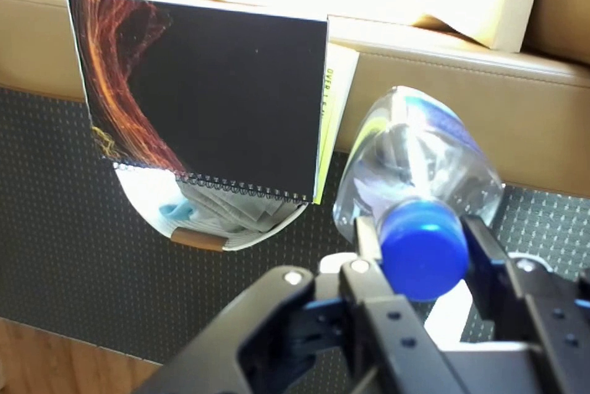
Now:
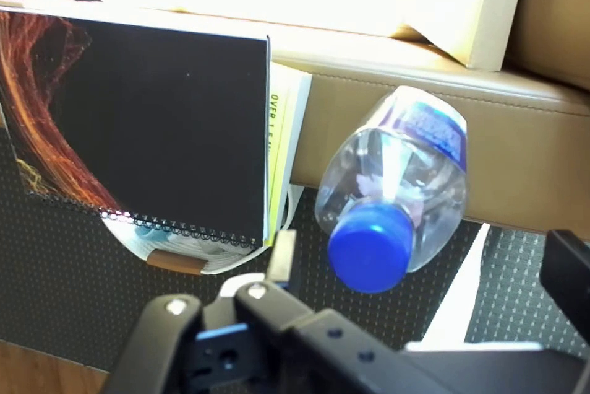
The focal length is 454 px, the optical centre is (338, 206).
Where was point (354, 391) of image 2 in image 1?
on the gripper
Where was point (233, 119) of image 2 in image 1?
[293, 89]
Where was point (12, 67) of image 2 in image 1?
[98, 44]
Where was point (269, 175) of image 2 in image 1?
[321, 138]
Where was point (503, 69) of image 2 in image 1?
[522, 50]
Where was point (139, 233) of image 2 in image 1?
[163, 211]
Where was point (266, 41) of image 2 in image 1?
[326, 22]
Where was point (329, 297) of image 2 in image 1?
hidden
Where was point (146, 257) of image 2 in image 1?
[170, 234]
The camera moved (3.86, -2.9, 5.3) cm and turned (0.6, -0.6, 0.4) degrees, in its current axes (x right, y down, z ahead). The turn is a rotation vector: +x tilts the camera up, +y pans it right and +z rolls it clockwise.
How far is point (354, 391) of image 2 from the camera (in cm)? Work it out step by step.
Same point in image 1: it moves with the camera, so can't triangulate
Depth by eye ≈ 7.8 cm
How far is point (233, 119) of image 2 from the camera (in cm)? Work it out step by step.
Same point in image 1: (293, 89)
Lens distortion: small
Corrected for the turn = (293, 89) rotated by (-0.6, 0.6, -0.4) degrees = (297, 94)
Parallax in x = 297 - 233 = 64 px
Pixels from centre = 297 - 338 = -41 px
Depth = (focal length · move right - pixels from centre · move ahead) / parallax = (454 · 3.86 - (-41) · 5.3) / 64 = (1752.44 - (-217.3)) / 64 = 1969.74 / 64 = 30.8 cm
